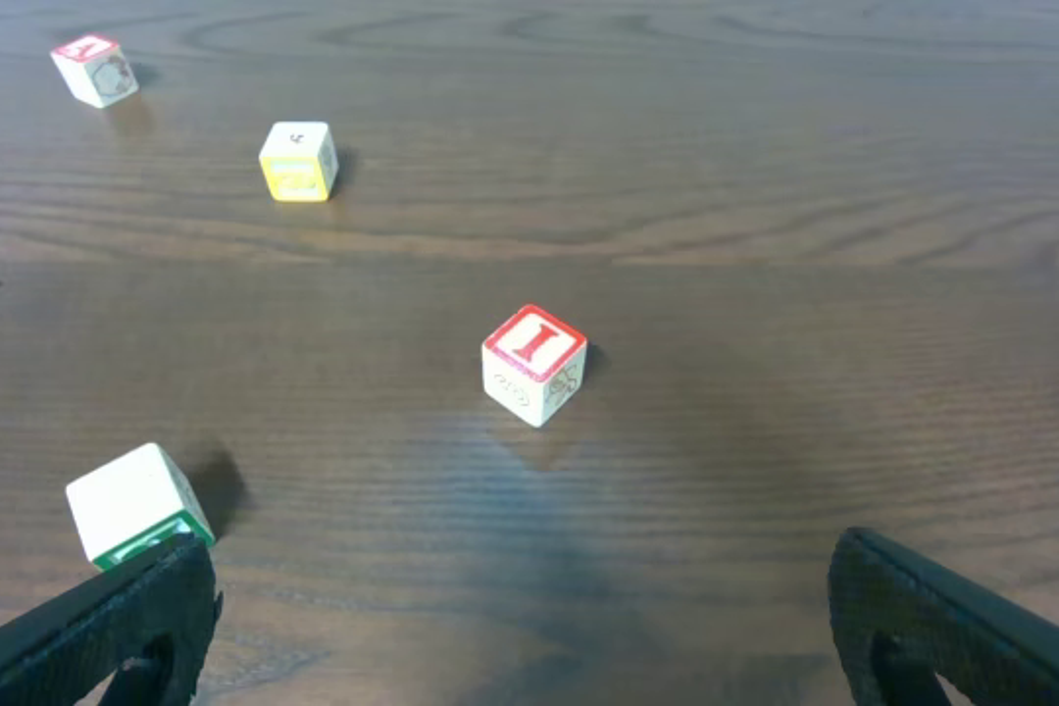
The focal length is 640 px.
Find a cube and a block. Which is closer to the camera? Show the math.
Cube: at (532, 350), depth ≈ 24.0 cm
Block: at (132, 499), depth ≈ 20.3 cm
Comparison: 20.3 < 24.0
Closer to the camera: block
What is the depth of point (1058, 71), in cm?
44.2
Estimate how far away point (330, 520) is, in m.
0.230
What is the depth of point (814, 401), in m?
0.263
